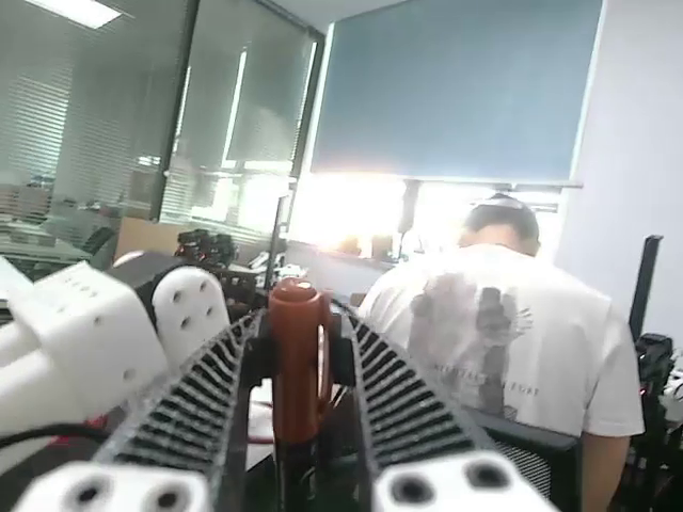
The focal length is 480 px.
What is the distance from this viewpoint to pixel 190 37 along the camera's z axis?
2.821 metres

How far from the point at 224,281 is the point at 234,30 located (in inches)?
62.62

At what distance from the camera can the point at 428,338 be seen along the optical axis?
0.861 m

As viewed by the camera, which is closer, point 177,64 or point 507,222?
point 507,222

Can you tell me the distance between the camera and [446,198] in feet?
7.973

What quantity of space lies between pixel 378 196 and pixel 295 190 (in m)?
0.685

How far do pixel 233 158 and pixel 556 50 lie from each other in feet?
6.054

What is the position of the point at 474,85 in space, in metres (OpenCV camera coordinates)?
(0.677, -0.796, 2.366)

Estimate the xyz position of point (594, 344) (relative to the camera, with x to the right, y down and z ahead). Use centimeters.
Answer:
(43.1, 15.7, 80.7)

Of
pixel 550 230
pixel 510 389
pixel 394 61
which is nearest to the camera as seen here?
pixel 510 389

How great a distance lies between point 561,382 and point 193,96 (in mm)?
2623

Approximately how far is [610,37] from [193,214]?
2.253 m

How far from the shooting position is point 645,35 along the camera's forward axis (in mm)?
1891

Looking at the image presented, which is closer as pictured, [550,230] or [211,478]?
[211,478]

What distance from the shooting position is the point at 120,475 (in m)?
0.074

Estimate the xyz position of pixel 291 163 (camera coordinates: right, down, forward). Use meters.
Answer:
(-0.287, -0.565, 3.193)

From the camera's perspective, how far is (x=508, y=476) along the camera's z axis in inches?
2.95

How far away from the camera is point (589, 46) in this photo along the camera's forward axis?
2033mm

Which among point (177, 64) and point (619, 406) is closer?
point (619, 406)

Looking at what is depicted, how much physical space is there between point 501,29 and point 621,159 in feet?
2.878

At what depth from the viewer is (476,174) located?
230.0 cm

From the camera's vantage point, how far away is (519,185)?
215.9 cm

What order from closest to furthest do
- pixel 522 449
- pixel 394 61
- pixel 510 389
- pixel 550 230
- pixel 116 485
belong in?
pixel 116 485, pixel 522 449, pixel 510 389, pixel 550 230, pixel 394 61
